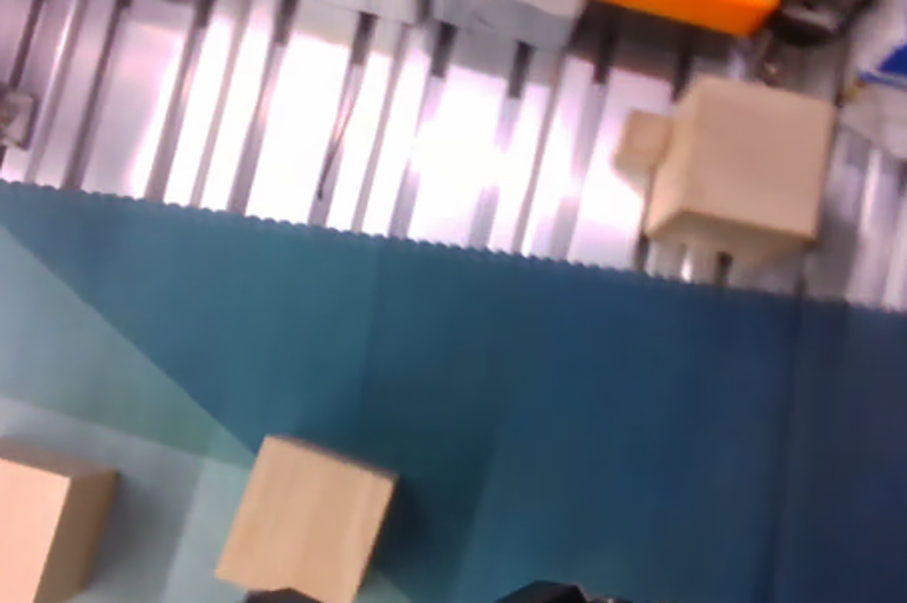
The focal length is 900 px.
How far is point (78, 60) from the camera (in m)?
0.447
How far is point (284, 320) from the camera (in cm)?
43.8
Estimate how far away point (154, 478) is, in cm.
43.0
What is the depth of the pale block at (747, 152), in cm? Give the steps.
Actual size ≈ 7.5 cm
Edge pixels: (724, 249), (764, 86)
Size in the image = sqrt((764 - 724)^2 + (249 - 86)^2) = 168 px
Distance = focal length * actual size / size in the image = 900 * 7.5 / 168 = 40.2 cm
